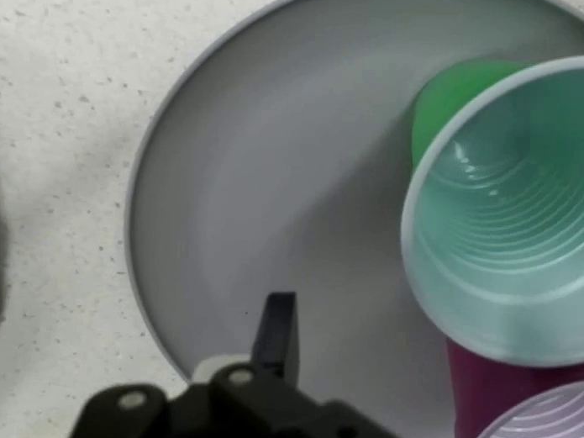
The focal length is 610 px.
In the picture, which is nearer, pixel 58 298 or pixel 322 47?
pixel 322 47

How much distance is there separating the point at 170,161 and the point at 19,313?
127 millimetres

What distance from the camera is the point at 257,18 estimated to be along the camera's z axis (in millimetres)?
253

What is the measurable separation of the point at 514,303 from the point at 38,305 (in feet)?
0.805

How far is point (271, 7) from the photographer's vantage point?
0.251m

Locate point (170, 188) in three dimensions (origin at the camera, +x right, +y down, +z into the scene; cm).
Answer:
(-5.5, -1.4, 29.0)

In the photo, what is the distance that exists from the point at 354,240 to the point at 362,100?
7.0 centimetres

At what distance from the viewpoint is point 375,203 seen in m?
0.293

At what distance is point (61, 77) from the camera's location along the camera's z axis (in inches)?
10.98

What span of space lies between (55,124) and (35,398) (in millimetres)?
167

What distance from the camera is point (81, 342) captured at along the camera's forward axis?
0.341 meters

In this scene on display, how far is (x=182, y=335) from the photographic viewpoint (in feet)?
1.060

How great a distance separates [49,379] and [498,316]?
0.264m

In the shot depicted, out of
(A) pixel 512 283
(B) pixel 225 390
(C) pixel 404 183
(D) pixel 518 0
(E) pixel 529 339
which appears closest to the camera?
(B) pixel 225 390

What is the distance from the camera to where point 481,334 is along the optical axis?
0.603 feet

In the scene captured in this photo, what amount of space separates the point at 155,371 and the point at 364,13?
0.220 metres

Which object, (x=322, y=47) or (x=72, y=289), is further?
(x=72, y=289)

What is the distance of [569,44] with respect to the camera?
10.01 inches

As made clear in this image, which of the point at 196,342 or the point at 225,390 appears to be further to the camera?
the point at 196,342

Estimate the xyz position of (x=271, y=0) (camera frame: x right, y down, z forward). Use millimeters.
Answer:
(-8, -90, 259)

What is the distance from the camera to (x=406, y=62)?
264 millimetres

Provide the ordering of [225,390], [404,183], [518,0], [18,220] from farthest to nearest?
[18,220] > [404,183] > [518,0] > [225,390]

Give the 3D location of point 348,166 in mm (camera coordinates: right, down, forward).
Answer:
(27, -24, 286)
